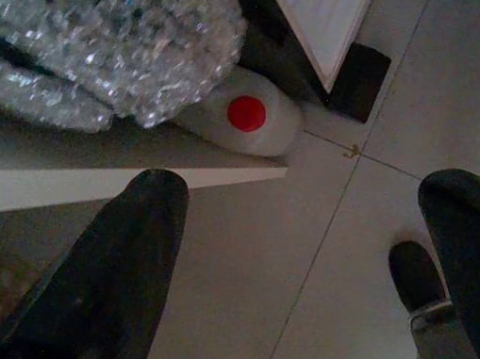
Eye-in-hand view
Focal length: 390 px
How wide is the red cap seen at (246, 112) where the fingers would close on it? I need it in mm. 51 mm
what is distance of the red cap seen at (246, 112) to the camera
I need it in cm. 48.9 cm
